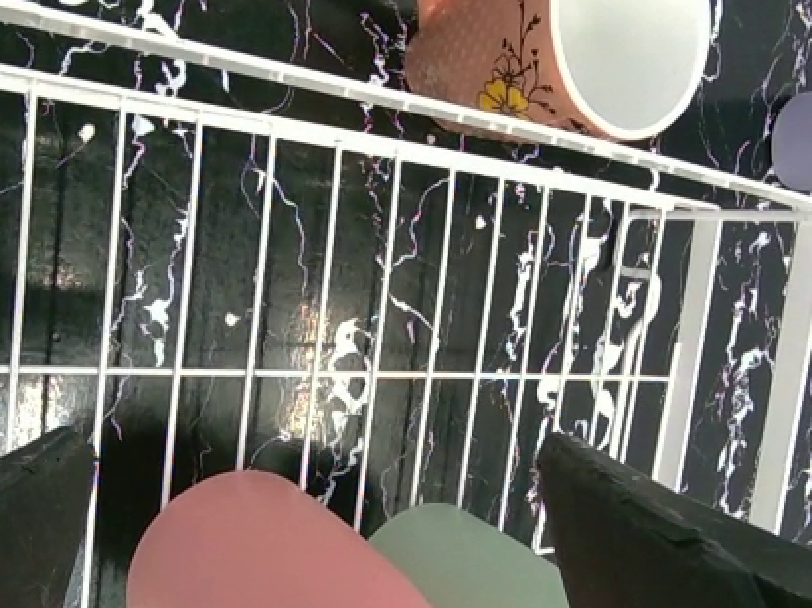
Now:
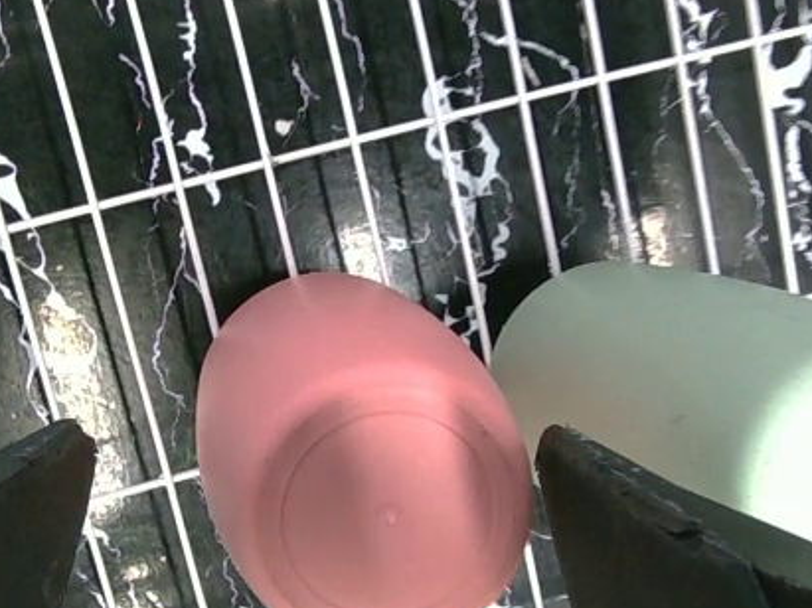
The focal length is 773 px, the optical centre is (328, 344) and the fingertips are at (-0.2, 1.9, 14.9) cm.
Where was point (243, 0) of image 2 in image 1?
[235, 210]
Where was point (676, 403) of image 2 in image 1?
out of view
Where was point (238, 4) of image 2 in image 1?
[229, 211]
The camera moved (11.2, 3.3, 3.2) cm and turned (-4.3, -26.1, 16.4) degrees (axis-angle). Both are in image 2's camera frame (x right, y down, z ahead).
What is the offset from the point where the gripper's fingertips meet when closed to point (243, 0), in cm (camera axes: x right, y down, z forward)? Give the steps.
Same point in image 1: (235, 210)
Lens distortion: small
Without the rotation = (235, 210) rotated by (4.3, 26.1, -16.4) degrees = (548, 124)
Disparity in x = 548 − 243 = 305 px
Pixels from centre = 548 − 328 = 220 px
Depth = (focal length × move right − pixels from centre × move ahead) ÷ disparity = (773 × 11.2 − 220 × 3.2) ÷ 305 = (8657.6 − 704) ÷ 305 = 7953.6 ÷ 305 = 26.1 cm
Right of the camera = (x − centre x) × depth ÷ focal length = (243 − 328) × 26.1 ÷ 773 = -2.9 cm
Down from the camera = (y − centre y) × depth ÷ focal length = (0 − 344) × 26.1 ÷ 773 = -11.6 cm
From the fingertips = (right, down, depth) − fingertips = (-2.9, -11.6, 26.1) − (-0.2, 1.9, 14.9) = (-2.7, -13.5, 11.2) cm
Between the fingers? no
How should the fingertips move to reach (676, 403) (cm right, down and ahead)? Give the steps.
Same point in image 1: out of view, so can't triangulate
Estimated depth ≈ 15.3 cm
Right of the camera = (x − centre x) × depth ÷ focal length = (676 − 328) × 15.3 ÷ 773 = 6.9 cm
Down from the camera = (y − centre y) × depth ÷ focal length = (403 − 344) × 15.3 ÷ 773 = 1.2 cm
From the fingertips = (right, down, depth) − fingertips = (6.9, 1.2, 15.3) − (-0.2, 1.9, 14.9) = (7.1, -0.7, 0.4) cm
Between the fingers? no
